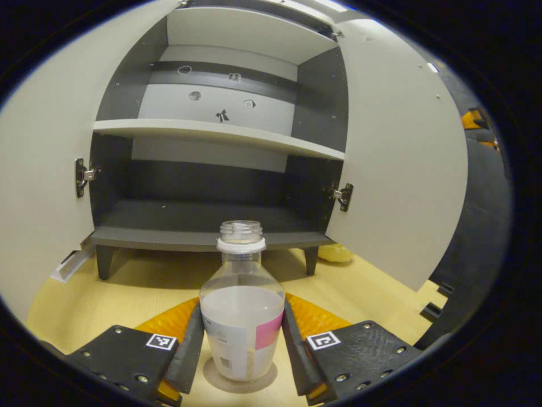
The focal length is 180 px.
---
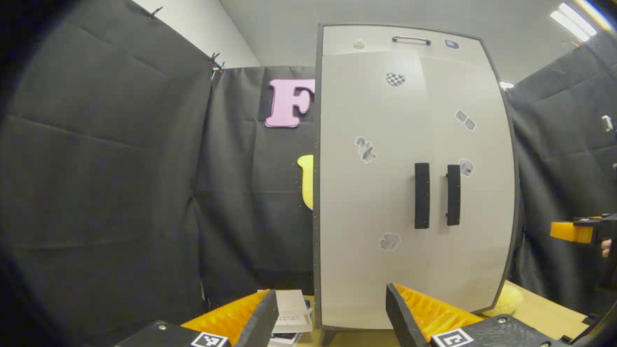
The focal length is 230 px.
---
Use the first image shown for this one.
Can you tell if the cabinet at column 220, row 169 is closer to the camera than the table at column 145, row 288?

No

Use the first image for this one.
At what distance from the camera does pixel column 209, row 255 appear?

About 0.406 m

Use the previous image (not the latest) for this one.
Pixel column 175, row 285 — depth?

About 0.280 m

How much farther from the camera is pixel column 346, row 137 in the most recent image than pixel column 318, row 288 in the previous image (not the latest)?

0.110 m

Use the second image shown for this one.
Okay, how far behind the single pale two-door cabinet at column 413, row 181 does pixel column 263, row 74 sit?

About 0.671 m

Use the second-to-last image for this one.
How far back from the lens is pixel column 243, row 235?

About 0.107 m

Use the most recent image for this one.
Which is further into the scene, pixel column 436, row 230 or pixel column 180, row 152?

Pixel column 180, row 152

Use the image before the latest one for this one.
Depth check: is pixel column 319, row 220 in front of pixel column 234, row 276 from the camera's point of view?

No

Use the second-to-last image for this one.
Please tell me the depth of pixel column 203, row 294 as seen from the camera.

About 0.097 m

